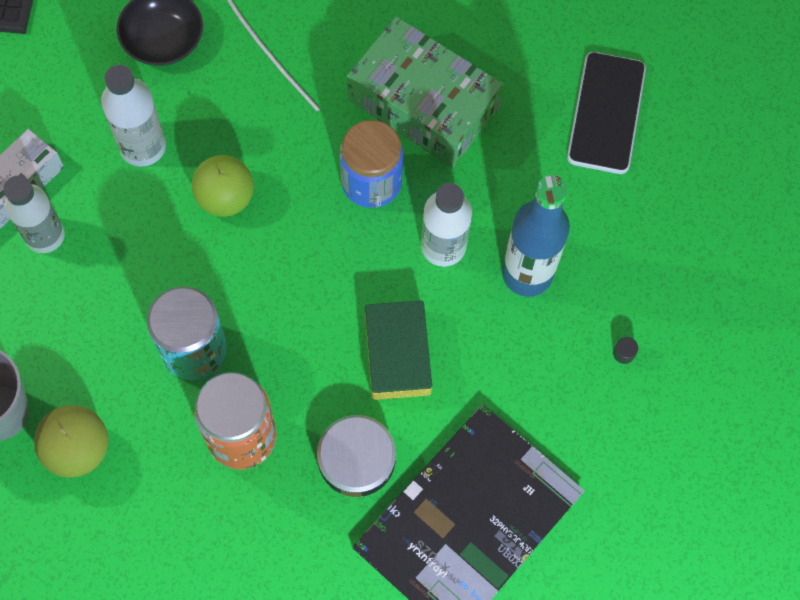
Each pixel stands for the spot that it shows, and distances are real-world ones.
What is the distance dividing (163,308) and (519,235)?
383 millimetres

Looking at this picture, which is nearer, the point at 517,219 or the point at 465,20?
the point at 517,219

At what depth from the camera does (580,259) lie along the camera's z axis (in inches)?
62.55

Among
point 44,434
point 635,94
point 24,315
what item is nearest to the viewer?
point 44,434

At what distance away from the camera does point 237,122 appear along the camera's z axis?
1641mm

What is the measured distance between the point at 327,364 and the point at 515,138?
0.360 metres

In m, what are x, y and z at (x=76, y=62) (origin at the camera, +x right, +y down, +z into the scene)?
(-0.394, -0.289, 1.665)

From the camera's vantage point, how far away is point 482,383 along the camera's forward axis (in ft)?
5.036

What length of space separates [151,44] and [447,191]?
0.455 m

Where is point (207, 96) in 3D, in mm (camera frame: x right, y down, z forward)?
(-233, -246, 1652)

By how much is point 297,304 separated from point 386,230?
0.450ft

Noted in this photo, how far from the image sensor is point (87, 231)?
158.9cm

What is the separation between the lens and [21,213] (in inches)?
58.45

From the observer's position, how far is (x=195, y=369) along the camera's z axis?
1489mm

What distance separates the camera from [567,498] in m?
1.477

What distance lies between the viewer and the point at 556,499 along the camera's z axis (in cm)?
147.7

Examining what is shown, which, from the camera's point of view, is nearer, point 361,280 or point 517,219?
point 517,219
